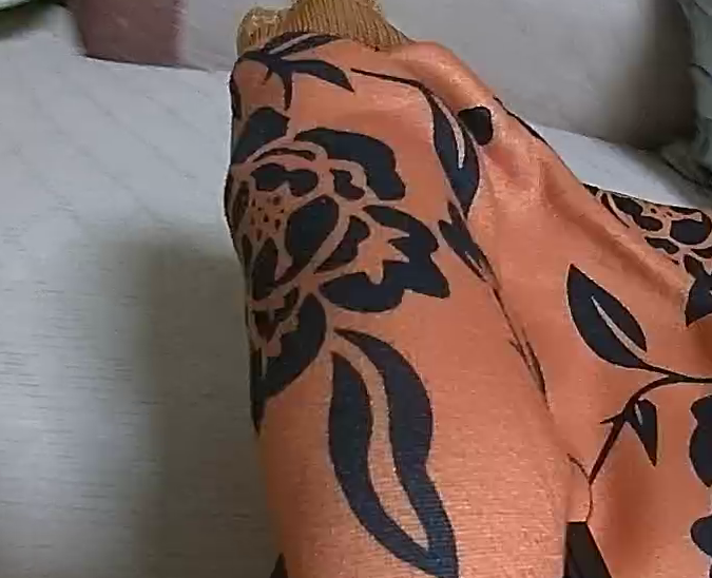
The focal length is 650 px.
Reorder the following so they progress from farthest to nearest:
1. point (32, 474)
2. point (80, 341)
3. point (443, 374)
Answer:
1. point (80, 341)
2. point (32, 474)
3. point (443, 374)

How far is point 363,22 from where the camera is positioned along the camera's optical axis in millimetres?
168

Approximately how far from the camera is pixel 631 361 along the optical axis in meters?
0.153

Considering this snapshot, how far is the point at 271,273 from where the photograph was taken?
0.117m

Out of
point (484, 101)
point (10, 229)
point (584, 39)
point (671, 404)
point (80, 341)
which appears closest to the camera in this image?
point (671, 404)

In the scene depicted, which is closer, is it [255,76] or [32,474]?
[255,76]

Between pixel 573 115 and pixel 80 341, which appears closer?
pixel 80 341

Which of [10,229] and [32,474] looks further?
[10,229]

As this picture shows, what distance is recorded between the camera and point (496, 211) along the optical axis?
16.2cm

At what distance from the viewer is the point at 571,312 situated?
0.157 meters

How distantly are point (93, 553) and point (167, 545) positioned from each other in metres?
0.026

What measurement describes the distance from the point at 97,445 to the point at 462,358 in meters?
0.166

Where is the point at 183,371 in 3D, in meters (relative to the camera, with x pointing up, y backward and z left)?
(-0.032, -0.251, 0.069)

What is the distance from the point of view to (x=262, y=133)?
0.137m

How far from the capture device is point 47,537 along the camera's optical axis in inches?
7.37

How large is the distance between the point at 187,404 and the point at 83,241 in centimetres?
10.8

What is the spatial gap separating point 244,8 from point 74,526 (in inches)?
14.99

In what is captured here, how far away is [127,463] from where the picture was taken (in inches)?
8.49

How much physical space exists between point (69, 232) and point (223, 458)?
0.475 feet

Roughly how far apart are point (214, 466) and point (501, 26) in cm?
40.3

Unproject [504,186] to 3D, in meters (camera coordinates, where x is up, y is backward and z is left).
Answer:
(0.028, -0.167, -0.039)

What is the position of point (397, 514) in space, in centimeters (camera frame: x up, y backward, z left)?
(-3.1, -8.5, -0.5)

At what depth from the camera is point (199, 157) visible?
36.1 cm
